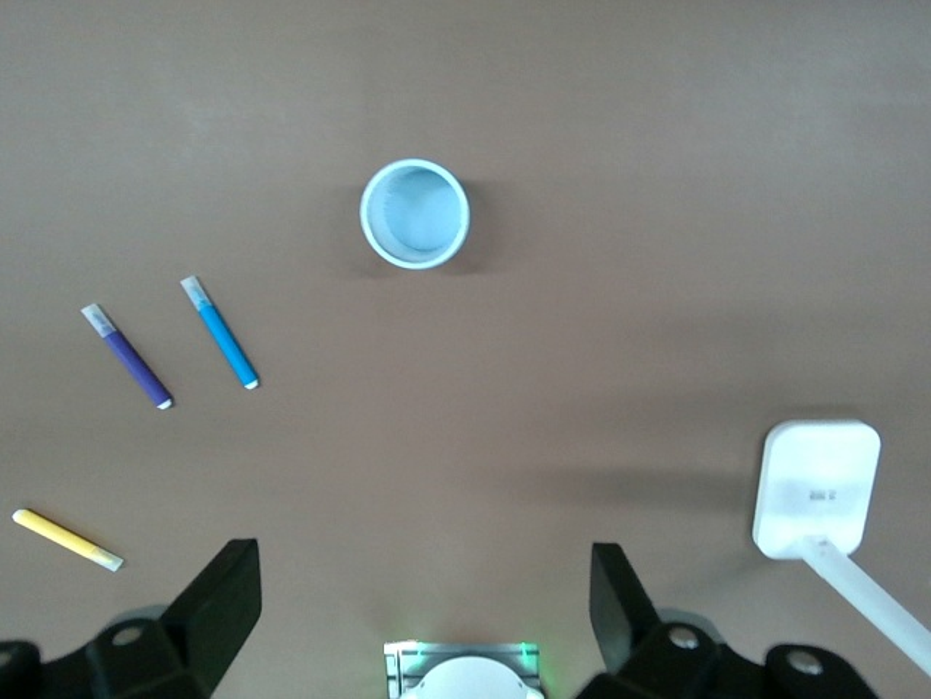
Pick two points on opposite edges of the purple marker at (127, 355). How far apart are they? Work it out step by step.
Actual size: about 13.5 cm
Edge pixels: (88, 306), (169, 407)
Size in pixels = sqrt((169 - 88)^2 + (407 - 306)^2) = 129 px
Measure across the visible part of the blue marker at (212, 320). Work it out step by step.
Actual size: about 13.4 cm
Edge pixels: (187, 278), (254, 388)
Size in pixels = sqrt((254 - 187)^2 + (388 - 278)^2) = 129 px
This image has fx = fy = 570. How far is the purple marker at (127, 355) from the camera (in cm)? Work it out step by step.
Depth = focal length * actual size / size in pixels = 570 * 13.5 / 129 = 59.7 cm
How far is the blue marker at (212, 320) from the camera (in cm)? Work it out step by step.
Depth = focal length * actual size / size in pixels = 570 * 13.4 / 129 = 59.2 cm
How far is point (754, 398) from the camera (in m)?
0.613
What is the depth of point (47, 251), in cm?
58.4
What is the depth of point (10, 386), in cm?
62.7
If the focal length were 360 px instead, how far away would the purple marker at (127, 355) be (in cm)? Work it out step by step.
Depth = focal length * actual size / size in pixels = 360 * 13.5 / 129 = 37.7 cm
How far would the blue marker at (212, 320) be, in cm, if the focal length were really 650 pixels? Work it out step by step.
Depth = focal length * actual size / size in pixels = 650 * 13.4 / 129 = 67.5 cm
